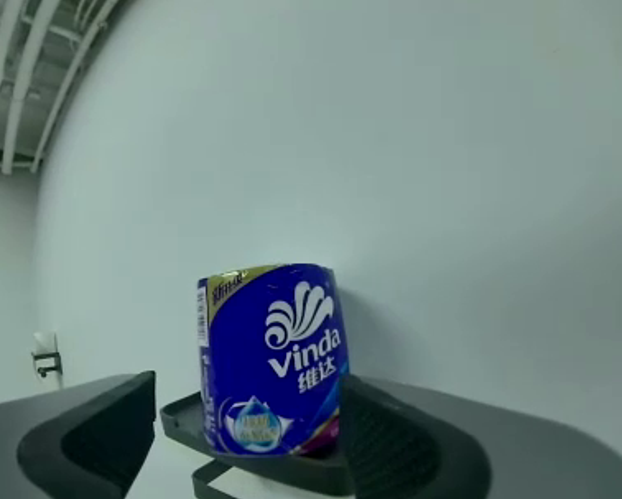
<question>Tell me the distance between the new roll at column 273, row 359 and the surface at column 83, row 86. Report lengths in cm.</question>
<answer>158.9 centimeters</answer>
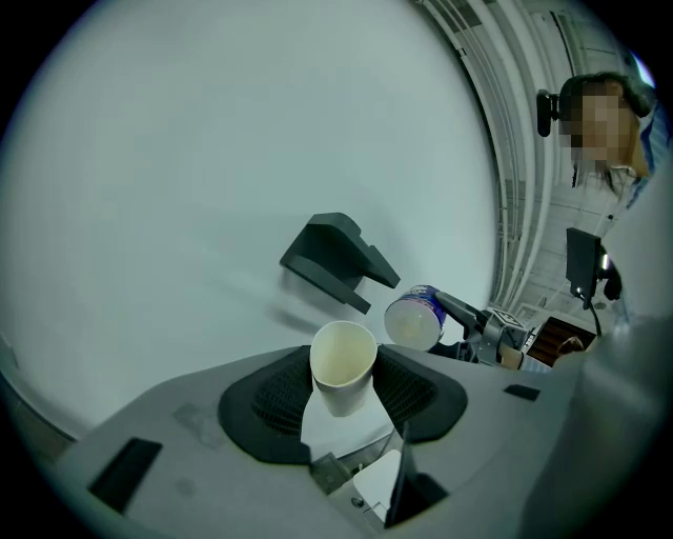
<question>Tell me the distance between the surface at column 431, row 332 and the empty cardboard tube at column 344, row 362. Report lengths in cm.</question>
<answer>19.1 centimeters</answer>
